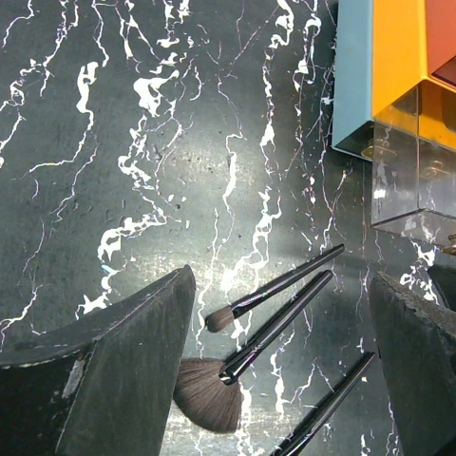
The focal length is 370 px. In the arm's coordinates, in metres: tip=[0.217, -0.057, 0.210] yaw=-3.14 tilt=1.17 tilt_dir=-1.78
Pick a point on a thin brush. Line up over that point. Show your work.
Thin brush: pixel (219, 318)
Spot straight below the gripper: (179, 303)
Gap right in the image ≈ 0.034 m
Gap up in the image ≈ -0.012 m
Image right, in the arm's axes = (cos(yaw), sin(yaw)) = (cos(-3.14), sin(-3.14)) = (-1.000, -0.002)
Image up, in the arm's axes = (-sin(yaw), cos(yaw)) = (0.002, -1.000)
Move = gap right × image right + gap up × image up = 0.034 × (-1.000, -0.002) + (-0.012) × (0.002, -1.000) = (-0.034, 0.012) m
Goal = tip + move = (0.217, -0.057) + (-0.034, 0.012) = (0.183, -0.045) m
Distance to move = √((-0.034)² + 0.012²) = 0.036 m
Lined up before the move (within 0.02 m)? 0.036 ≥ 0.02, so no
